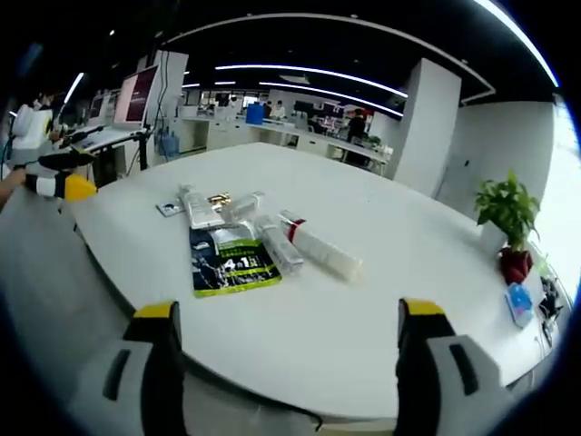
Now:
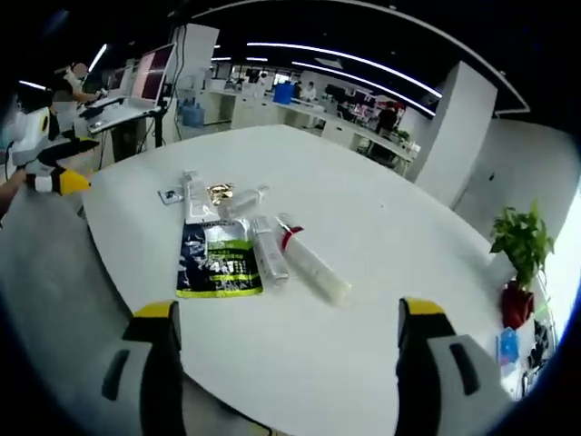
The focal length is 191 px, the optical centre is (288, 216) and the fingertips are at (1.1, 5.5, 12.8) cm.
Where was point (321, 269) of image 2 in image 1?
[332, 252]
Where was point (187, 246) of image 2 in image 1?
[197, 249]
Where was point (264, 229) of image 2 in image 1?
[270, 225]
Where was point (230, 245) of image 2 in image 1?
[239, 244]
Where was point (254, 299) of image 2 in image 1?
[273, 287]
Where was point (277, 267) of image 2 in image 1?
[290, 255]
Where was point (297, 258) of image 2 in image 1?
[306, 246]
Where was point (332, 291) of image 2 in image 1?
[344, 270]
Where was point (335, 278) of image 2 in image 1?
[345, 256]
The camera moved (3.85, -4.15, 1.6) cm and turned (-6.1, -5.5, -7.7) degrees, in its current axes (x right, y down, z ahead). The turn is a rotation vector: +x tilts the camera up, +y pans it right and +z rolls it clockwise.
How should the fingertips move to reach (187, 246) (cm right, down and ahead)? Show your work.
In image 1: (197, 249)
Lens distortion: too large to triangulate
Depth by eye: about 25.7 cm
Right of the camera: about -15.3 cm
Down from the camera: about 4.5 cm
Offset = (right, down, depth) - fingertips = (-15.3, 4.5, 25.7) - (1.1, 5.5, 12.8) = (-16.4, -1.0, 12.9) cm
If I closed now, would that point be between the fingertips? no
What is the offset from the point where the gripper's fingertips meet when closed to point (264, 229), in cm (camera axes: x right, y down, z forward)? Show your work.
In image 1: (270, 225)
Lens distortion: small
With the camera's turn undone = (270, 225) rotated by (6.1, 5.5, 7.7) degrees = (289, 203)
Disparity in y = 203 - 229 = -26 px
Pixels from centre = 203 - 216 = -13 px
Depth = (focal length * move down - pixels from centre * move ahead) / disparity = (191 * (-4.15) - (-13) * 1.6) / (-26) = (-792.65 - (-20.8)) / (-26) = -771.85 / (-26) = 29.7 cm
Right of the camera = (x - centre x) * depth / focal length = (264 - 288) * 29.7 / 191 = -3.7 cm
Down from the camera = (y - centre y) * depth / focal length = (229 - 216) * 29.7 / 191 = 2.0 cm
Offset = (right, down, depth) - fingertips = (-3.7, 2.0, 29.7) - (1.1, 5.5, 12.8) = (-4.8, -3.5, 16.9) cm
If I closed now, would that point be between the fingertips? no
